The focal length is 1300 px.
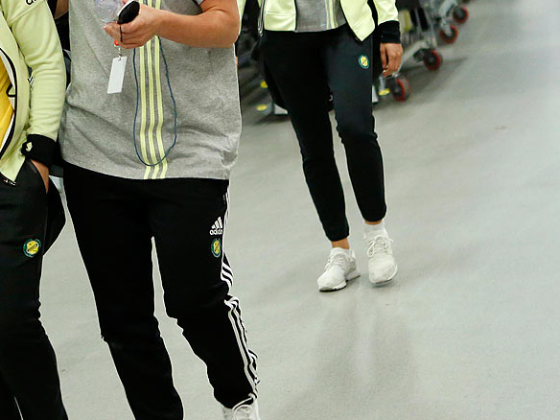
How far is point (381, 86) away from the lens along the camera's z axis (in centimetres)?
861

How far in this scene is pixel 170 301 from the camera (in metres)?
3.07

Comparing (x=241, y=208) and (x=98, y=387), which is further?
(x=241, y=208)

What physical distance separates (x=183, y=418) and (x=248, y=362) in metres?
0.49

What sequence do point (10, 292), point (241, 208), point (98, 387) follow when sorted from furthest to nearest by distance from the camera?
point (241, 208) > point (98, 387) > point (10, 292)

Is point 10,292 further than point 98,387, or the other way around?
point 98,387

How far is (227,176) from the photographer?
302cm

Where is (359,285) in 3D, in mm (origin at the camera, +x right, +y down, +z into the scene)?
(294, 283, 5009)

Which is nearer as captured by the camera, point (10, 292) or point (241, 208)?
point (10, 292)

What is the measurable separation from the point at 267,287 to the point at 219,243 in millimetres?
2068

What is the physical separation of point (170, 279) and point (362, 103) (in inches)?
71.0

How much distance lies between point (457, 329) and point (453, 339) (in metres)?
0.10

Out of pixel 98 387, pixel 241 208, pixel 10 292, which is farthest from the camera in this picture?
pixel 241 208

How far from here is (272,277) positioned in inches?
207

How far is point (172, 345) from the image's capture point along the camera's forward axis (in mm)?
4640

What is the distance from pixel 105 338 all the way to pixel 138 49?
0.69 metres

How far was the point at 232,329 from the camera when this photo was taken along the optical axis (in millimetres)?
3170

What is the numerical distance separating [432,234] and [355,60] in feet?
3.91

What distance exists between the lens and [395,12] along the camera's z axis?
461 centimetres

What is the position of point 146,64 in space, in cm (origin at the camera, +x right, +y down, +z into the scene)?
(-31, -33, 296)

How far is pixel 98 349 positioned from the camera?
15.4ft

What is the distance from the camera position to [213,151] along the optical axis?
3018mm

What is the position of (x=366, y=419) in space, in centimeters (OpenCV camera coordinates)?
(24, 58, 371)
